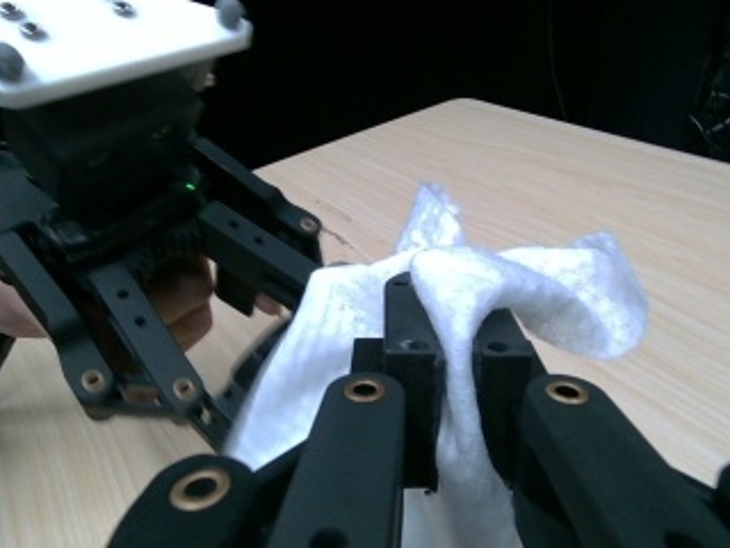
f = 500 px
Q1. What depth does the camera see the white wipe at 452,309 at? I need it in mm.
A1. Looks like 85 millimetres.

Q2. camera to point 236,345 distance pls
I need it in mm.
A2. I'd say 324 millimetres.

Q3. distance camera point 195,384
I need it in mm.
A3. Maybe 136 millimetres.

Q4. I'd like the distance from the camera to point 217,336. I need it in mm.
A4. Estimated at 333 millimetres.

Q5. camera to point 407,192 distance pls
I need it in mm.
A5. Its depth is about 472 millimetres.

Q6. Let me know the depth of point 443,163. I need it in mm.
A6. I'd say 518 millimetres.

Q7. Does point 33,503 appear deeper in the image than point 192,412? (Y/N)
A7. Y.

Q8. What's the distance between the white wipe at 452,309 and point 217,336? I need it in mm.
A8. Roughly 274 millimetres.

